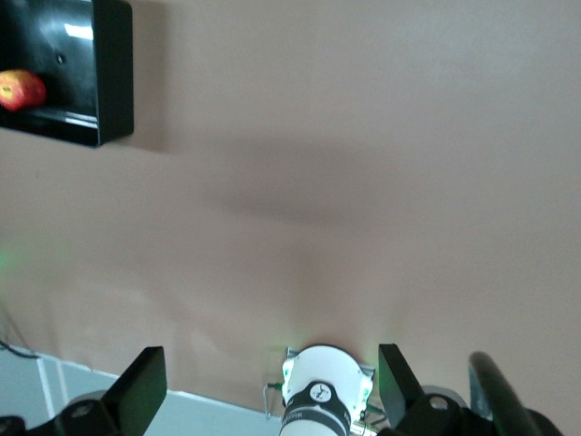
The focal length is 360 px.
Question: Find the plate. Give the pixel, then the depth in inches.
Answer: This photo doesn't show any plate.

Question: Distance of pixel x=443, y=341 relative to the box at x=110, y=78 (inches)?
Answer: 29.1 inches

